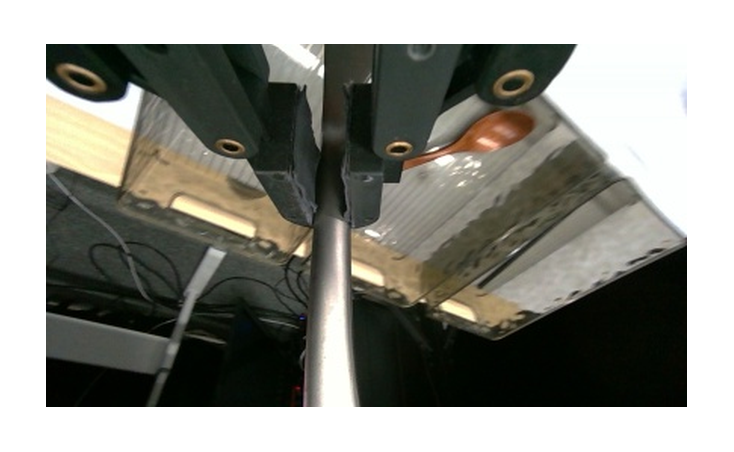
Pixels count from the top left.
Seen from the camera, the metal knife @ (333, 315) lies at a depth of 8 centimeters.
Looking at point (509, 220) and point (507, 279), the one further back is point (507, 279).
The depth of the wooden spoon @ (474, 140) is 32 centimeters.
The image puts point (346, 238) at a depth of 9 centimeters.
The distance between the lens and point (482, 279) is 50 centimeters.
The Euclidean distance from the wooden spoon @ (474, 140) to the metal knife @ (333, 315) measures 28 centimeters.
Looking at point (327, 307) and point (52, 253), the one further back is point (52, 253).
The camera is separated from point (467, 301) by 51 centimeters.
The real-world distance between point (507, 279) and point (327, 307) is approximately 49 centimeters.
